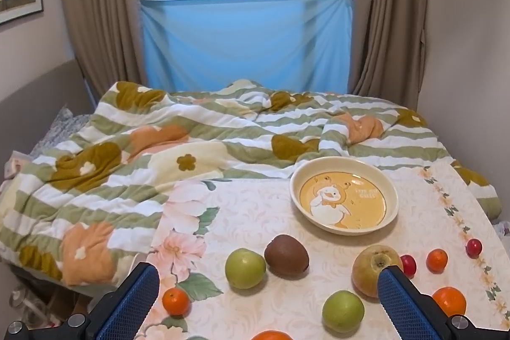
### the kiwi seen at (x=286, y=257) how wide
62 mm.

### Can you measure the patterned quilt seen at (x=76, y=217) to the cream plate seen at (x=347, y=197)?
815 mm.

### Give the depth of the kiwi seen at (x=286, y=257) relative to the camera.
341 mm.

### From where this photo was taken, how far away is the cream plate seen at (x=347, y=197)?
471 mm.

